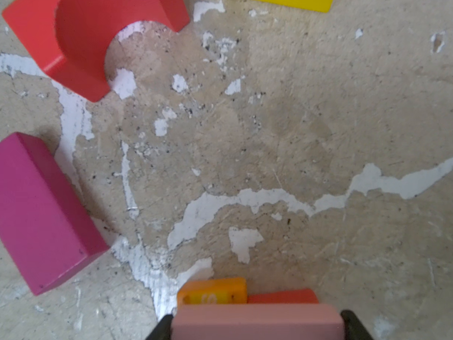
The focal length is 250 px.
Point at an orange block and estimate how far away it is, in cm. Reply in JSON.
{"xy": [212, 292], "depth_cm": 10.3}
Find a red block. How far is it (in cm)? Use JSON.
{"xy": [282, 296], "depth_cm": 11.5}
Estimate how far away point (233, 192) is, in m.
0.119
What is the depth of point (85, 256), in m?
0.104
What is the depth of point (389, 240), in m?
0.117
